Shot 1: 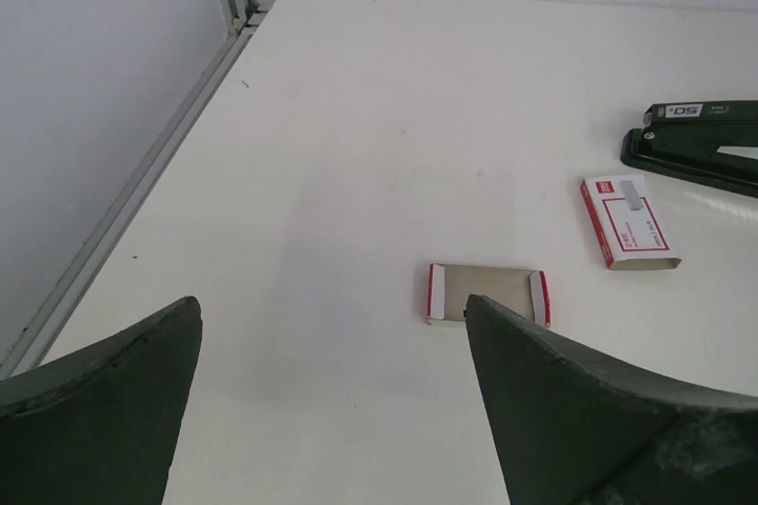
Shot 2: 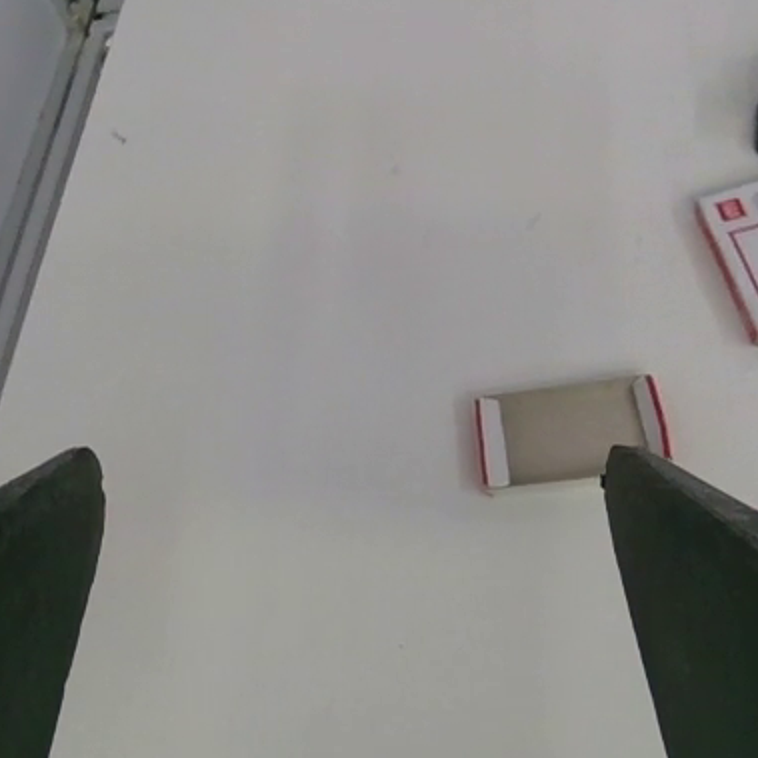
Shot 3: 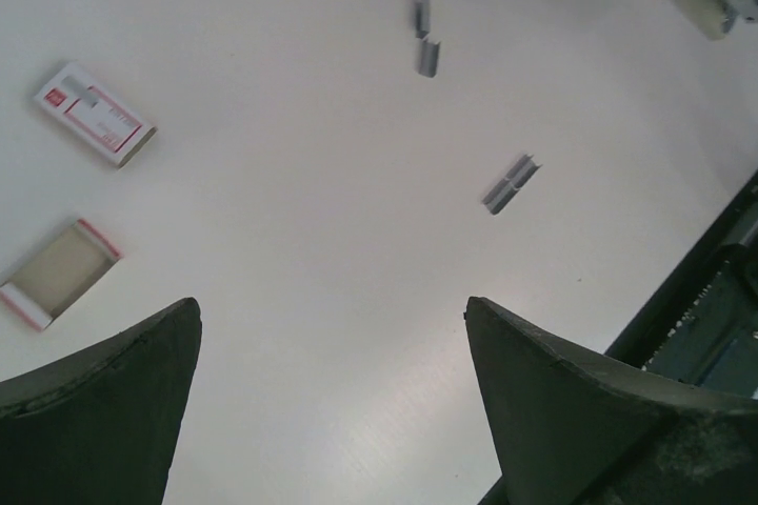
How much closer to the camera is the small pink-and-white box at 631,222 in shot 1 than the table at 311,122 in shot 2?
156 mm
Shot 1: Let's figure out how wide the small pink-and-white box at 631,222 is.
about 40 mm
